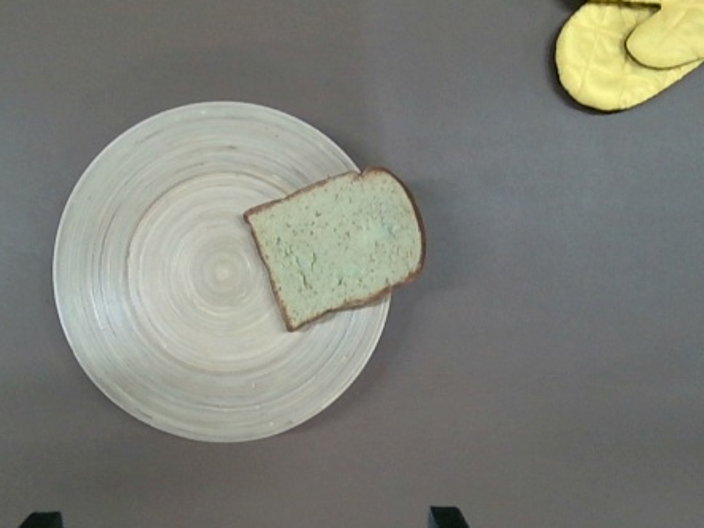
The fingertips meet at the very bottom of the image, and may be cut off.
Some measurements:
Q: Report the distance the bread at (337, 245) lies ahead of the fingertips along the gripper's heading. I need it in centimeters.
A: 36.7 cm
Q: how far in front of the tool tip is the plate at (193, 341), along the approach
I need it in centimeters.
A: 41.1 cm
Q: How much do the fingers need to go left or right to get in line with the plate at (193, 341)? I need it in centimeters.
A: left: 7.9 cm
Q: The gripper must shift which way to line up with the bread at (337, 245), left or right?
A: right
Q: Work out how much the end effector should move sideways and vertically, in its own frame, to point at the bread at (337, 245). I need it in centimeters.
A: right: 5.2 cm; up: 6.7 cm
